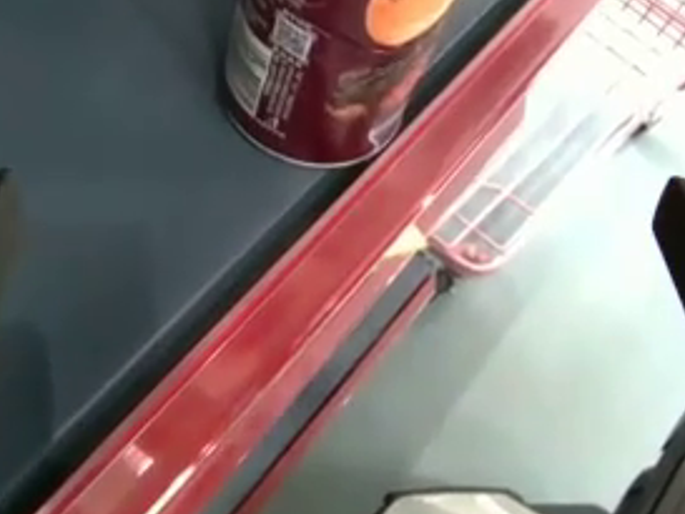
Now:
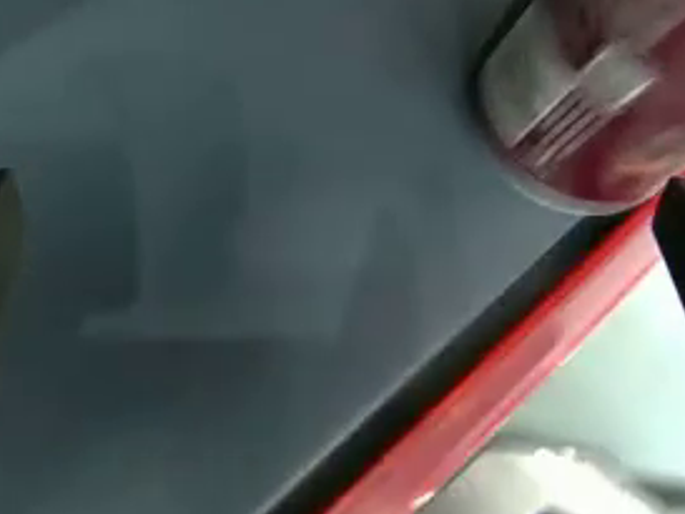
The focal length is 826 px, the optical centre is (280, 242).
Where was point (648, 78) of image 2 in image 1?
[313, 25]
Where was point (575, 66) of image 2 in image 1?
[265, 31]
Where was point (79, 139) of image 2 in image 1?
out of view
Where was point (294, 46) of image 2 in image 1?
[72, 61]
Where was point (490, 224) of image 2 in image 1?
[244, 177]
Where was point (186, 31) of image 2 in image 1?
out of view
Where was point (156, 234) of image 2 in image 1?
out of view
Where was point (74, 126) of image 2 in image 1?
out of view
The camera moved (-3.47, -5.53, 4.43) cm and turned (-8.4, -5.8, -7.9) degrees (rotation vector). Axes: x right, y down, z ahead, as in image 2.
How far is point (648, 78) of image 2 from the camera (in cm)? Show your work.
Match in image 1: (313, 25)
Lens distortion: small
With the camera's turn undone = (313, 25) rotated by (8.4, 5.8, 7.9) degrees = (441, -101)
Parallax in x = 441 - 648 = -207 px
Pixels from centre = 441 - 280 = 161 px
Depth = (focal length × move right - pixels from centre × move ahead) / parallax = (826 × (-3.47) - 161 × 4.43) / (-207) = (-2866.22 - 713.23) / (-207) = -3579.45 / (-207) = 17.3 cm
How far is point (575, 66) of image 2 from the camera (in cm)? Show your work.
Match in image 1: (265, 31)
Lens distortion: small
With the camera's turn undone = (265, 31) rotated by (8.4, 5.8, 7.9) degrees = (390, -99)
Parallax in x = 390 - 575 = -185 px
Pixels from centre = 390 - 280 = 110 px
Depth = (focal length × move right - pixels from centre × move ahead) / parallax = (826 × (-3.47) - 110 × 4.43) / (-185) = (-2866.22 - 487.3) / (-185) = -3353.52 / (-185) = 18.1 cm
